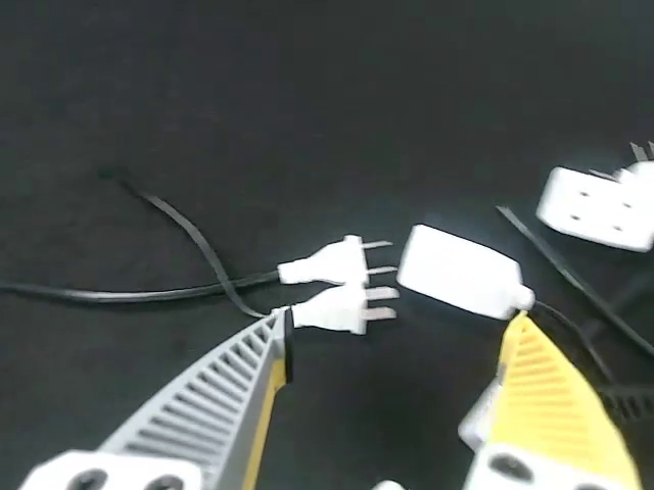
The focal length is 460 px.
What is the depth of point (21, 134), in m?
0.247
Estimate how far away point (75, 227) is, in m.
0.227
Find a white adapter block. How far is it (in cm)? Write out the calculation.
Location: (459, 272)
Opposite edges: (457, 307), (480, 244)
Size in the image = √((480 − 457)² + (307 − 244)²) = 67 px
True size ≈ 3.2 cm
Distance = focal length × true size / size in the image = 460 × 3.2 / 67 = 22.0 cm
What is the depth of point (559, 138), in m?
0.273
